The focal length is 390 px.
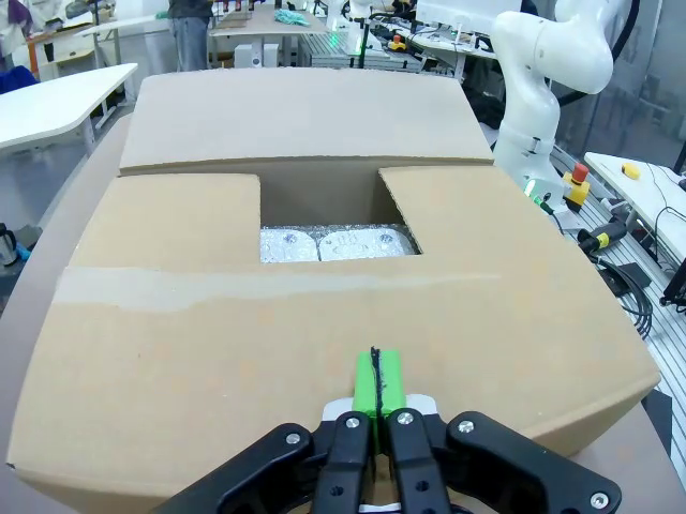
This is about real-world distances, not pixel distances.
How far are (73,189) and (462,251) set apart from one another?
505 mm

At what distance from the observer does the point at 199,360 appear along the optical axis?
6.42 inches

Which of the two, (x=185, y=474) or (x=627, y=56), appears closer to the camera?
(x=185, y=474)

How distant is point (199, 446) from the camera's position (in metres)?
0.13

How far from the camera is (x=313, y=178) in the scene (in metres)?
0.33

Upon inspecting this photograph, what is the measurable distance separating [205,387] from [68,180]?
2.63m

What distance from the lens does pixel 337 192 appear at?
34.1 centimetres

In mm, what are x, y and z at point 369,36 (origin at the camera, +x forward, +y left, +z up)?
(2149, -183, 1402)

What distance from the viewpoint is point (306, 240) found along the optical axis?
28.2 centimetres

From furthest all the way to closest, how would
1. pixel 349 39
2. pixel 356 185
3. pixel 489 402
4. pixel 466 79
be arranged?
pixel 466 79
pixel 349 39
pixel 356 185
pixel 489 402

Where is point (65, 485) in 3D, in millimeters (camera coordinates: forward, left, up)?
(109, 111, -91)

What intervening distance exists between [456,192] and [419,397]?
0.22m

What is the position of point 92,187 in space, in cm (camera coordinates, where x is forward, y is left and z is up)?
(45.2, 33.9, 10.0)

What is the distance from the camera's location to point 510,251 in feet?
0.80

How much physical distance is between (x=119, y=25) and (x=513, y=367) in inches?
131.27

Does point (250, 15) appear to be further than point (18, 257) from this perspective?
Yes

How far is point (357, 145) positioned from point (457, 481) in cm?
28.3

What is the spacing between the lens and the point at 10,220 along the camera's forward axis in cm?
168.5

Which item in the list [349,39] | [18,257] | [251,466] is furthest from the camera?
[349,39]

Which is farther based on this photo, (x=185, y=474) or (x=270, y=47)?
(x=270, y=47)

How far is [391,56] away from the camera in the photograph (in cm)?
184.1

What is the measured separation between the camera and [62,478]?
4.32 inches

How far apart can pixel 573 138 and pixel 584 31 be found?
3.10 meters
